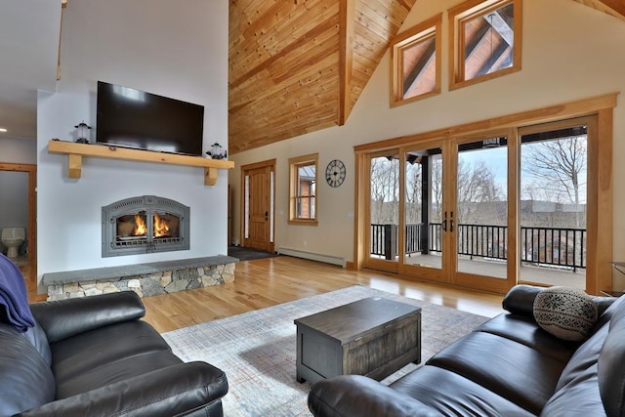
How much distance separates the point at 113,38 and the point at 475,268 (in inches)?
230

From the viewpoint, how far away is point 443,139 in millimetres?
4547

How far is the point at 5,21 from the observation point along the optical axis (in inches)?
82.0

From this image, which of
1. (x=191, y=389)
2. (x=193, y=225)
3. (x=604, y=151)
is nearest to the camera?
(x=191, y=389)

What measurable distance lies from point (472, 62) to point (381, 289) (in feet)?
11.6

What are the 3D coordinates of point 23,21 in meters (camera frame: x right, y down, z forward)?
(-2.01, -1.30, 2.11)

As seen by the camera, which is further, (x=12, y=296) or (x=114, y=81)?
(x=114, y=81)

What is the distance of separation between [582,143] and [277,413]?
4280 millimetres

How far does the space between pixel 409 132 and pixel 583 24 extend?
7.48ft

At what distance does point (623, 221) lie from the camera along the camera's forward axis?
10.4 ft

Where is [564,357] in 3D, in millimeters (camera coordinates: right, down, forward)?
(1228, 727, 1467)

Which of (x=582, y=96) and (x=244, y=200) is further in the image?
(x=244, y=200)

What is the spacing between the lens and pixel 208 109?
15.6ft

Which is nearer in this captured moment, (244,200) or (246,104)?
(246,104)

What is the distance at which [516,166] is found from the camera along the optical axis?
395cm

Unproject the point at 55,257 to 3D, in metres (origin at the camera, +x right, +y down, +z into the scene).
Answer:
(-3.04, 0.58, 3.56)

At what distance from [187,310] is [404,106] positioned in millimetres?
4406

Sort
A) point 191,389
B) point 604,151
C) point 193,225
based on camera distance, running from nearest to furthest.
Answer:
point 191,389
point 604,151
point 193,225

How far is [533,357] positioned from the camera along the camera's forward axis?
146cm

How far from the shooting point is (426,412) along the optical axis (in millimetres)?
850

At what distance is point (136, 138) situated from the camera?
12.9 feet

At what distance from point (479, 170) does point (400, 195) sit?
125 centimetres

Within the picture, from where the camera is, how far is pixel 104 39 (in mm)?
3857
